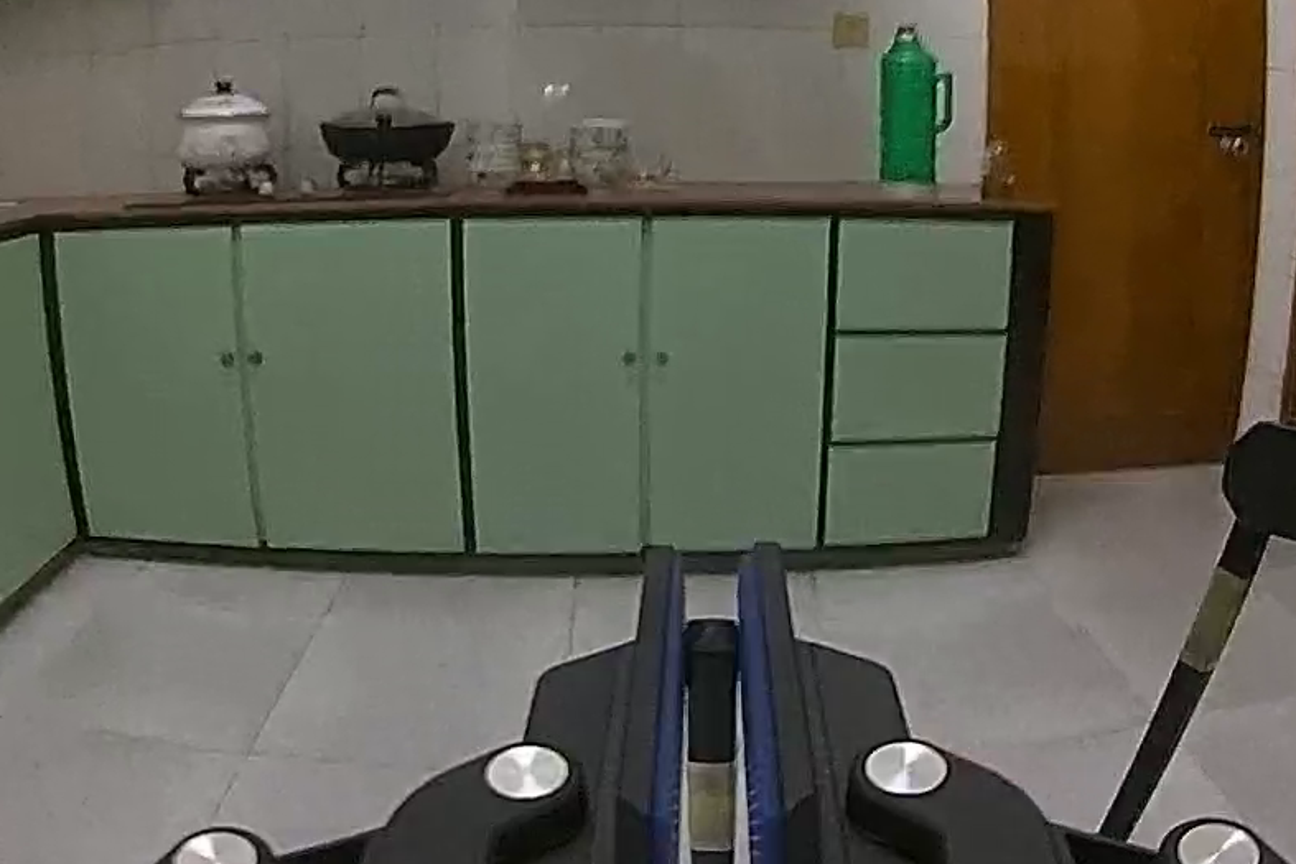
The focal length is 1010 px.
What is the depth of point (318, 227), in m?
1.867
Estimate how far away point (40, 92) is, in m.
2.252
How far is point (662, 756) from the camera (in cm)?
8.4
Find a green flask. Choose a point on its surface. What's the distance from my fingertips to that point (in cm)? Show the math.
Where the fingertips would meet: at (705, 571), depth ≈ 13.1 cm
Green flask: at (914, 88), depth ≈ 196.1 cm
Ahead = object depth - fingertip depth = 196.1 - 13.1 = 183.0 cm
Right of the fingertips ≈ 41.5 cm
Down from the fingertips ≈ -47.8 cm
Straight-line distance = sqrt(ahead^2 + right^2 + down^2) = sqrt(183.0^2 + 41.5^2 + (-47.8)^2) = 193.6 cm
